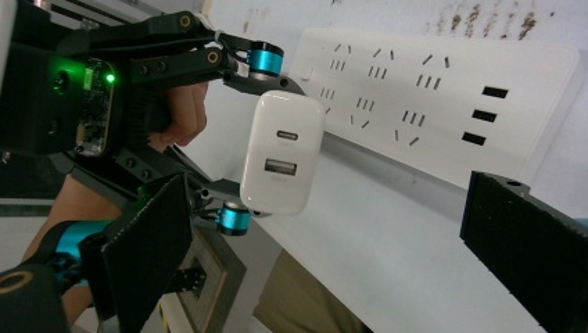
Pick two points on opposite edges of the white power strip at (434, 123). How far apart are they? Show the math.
Actual size ≈ 8.9 cm
Opposite edges: (430, 174), (441, 38)
Size in the image = √((441 − 430)² + (174 − 38)²) = 136 px
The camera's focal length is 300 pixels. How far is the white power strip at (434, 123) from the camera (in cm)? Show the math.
Depth = focal length × actual size / size in the image = 300 × 8.9 / 136 = 19.6 cm
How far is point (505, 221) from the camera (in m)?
0.081
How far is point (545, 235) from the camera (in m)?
0.069
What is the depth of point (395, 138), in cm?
21.0
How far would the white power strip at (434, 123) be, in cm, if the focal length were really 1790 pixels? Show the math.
Depth = focal length × actual size / size in the image = 1790 × 8.9 / 136 = 117.1 cm
